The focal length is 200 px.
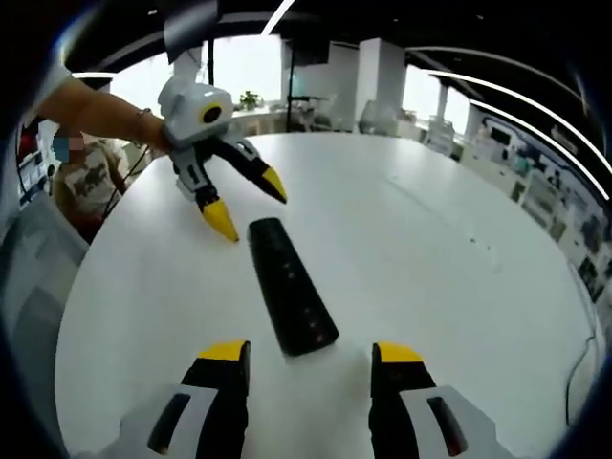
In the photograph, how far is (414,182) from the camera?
369mm

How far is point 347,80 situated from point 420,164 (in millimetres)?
3149

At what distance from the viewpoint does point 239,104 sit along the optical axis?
2.252 m

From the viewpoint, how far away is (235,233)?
0.208 meters

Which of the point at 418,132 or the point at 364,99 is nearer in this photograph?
the point at 418,132

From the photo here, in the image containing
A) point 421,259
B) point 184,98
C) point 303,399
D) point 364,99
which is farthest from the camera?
point 364,99

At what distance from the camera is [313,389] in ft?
0.350

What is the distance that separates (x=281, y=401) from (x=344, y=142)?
653 millimetres

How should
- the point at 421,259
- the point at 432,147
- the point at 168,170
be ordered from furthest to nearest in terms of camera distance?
the point at 432,147
the point at 168,170
the point at 421,259

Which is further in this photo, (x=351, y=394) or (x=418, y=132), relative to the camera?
(x=418, y=132)

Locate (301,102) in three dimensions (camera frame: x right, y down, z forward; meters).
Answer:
(-0.069, -1.493, 1.749)

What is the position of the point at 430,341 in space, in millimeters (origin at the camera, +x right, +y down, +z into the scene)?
(99, 79, 129)

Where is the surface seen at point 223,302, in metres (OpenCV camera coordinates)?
(-0.070, 0.048, 0.153)

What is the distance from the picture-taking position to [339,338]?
0.444 ft

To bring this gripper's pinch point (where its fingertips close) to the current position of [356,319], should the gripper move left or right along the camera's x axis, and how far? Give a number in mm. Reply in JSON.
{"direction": "right", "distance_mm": 26}

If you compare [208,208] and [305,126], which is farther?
[305,126]

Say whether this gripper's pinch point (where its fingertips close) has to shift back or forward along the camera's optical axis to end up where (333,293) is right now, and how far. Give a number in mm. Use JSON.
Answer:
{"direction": "forward", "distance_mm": 39}

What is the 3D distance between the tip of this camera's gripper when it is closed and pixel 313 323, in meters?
0.009

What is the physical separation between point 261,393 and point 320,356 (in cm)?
4.9

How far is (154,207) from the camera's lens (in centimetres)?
26.9

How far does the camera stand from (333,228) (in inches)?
9.21

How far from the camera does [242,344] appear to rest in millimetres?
96

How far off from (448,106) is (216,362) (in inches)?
190.20

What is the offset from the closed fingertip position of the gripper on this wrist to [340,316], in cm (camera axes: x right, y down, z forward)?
(1.4, 0.0, 2.2)

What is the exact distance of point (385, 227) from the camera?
0.241 meters

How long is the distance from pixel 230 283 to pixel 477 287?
26.3cm

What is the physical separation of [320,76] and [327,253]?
3358 millimetres
